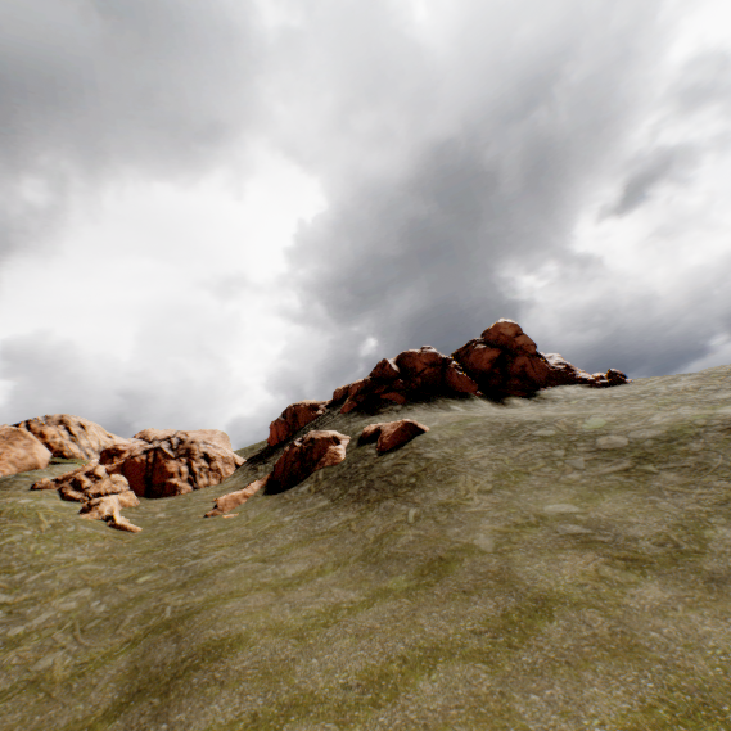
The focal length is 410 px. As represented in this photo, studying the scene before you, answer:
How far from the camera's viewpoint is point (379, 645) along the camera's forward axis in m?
8.94

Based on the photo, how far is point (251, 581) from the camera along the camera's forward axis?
13.7 m

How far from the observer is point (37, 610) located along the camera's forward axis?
1474 cm

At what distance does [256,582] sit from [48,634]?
7004 mm

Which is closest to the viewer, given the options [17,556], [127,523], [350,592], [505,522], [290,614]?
[290,614]

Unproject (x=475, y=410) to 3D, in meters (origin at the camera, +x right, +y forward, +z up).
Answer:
(8.13, 30.74, -3.45)

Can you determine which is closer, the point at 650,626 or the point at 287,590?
the point at 650,626

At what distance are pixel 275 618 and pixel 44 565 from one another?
14722 millimetres

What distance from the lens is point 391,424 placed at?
25.4 m

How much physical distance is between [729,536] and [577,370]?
3173 centimetres

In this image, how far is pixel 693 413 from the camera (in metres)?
18.6

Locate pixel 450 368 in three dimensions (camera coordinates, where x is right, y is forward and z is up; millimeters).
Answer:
(7021, 34630, -347)

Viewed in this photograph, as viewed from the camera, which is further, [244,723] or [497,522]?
[497,522]

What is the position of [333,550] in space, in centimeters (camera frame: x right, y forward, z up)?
(-122, 1524, -697)

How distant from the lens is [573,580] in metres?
10.3

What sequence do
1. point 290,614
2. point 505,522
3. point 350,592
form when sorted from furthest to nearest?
point 505,522, point 350,592, point 290,614

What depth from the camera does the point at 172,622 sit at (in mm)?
11786

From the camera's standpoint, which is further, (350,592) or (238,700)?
(350,592)

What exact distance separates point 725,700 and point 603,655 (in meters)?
1.70

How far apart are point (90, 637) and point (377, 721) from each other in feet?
35.1

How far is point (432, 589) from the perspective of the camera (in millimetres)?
11044

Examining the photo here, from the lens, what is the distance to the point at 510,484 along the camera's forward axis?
16.8 m

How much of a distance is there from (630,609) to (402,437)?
14898 millimetres
